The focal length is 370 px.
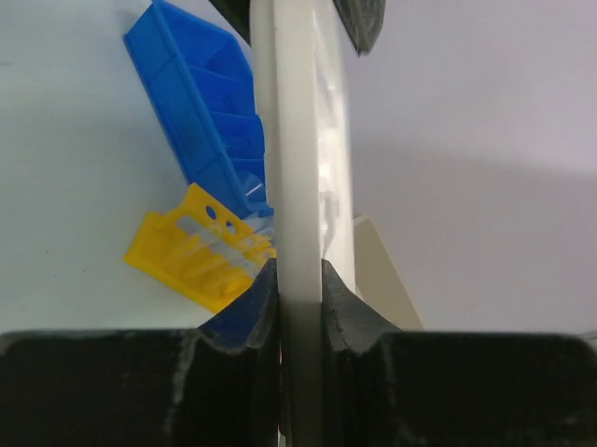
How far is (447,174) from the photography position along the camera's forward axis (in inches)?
26.72

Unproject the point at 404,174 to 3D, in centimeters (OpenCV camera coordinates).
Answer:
(19.6, -10.0, 70.4)

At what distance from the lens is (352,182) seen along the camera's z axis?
74.5 cm

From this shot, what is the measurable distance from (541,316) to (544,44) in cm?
51.2

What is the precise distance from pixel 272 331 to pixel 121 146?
46.6cm

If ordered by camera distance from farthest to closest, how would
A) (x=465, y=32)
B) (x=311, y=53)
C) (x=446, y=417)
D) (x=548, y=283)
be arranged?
(x=548, y=283) > (x=465, y=32) > (x=311, y=53) > (x=446, y=417)

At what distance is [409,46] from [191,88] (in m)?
0.368

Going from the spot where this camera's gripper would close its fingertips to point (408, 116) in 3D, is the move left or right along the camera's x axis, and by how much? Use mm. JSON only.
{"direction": "right", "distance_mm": 192}

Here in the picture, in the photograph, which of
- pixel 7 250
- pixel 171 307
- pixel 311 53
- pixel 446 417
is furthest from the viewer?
pixel 171 307

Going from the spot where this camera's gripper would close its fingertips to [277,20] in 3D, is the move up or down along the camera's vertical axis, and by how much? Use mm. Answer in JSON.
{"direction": "up", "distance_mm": 68}

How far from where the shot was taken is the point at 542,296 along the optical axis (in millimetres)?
719

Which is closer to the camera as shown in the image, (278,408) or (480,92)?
(278,408)

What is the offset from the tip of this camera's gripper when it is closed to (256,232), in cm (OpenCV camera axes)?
(-5.9, -0.9, 32.4)

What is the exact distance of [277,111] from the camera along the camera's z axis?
93mm

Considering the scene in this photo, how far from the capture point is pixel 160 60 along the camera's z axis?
528 mm

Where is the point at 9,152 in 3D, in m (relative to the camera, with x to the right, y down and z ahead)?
(-0.289, -0.073, 0.355)

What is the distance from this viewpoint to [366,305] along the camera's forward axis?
0.307ft

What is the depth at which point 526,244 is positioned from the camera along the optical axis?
685 millimetres

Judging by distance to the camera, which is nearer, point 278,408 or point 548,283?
point 278,408

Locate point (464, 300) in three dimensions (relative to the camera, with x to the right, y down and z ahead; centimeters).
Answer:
(34.6, 15.9, 77.8)

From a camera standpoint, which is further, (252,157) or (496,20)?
(252,157)

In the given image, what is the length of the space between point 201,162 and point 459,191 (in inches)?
18.51

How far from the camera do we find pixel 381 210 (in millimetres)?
752

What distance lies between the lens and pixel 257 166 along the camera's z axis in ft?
2.194

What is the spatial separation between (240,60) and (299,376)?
69.1 cm

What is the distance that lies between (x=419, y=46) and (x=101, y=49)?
0.492m

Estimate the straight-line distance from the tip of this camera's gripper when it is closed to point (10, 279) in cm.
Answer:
30.3
